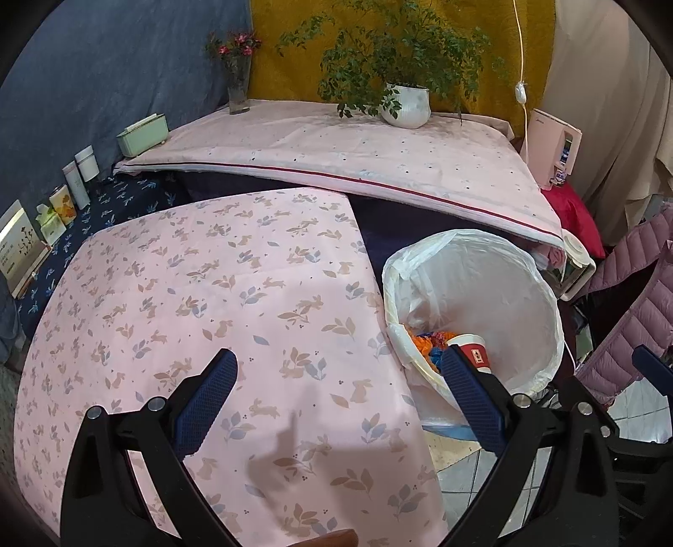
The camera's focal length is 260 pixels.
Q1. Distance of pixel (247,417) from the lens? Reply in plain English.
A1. Roughly 0.201 m.

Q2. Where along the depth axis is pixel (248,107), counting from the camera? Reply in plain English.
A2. I'd estimate 0.966 m.

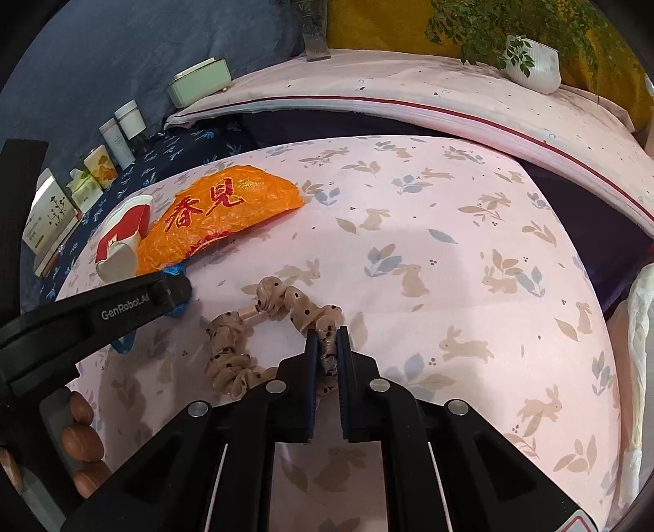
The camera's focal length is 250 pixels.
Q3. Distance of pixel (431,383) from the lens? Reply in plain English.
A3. Roughly 0.104 m.

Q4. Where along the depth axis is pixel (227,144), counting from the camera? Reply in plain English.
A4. I'd estimate 0.562 m.

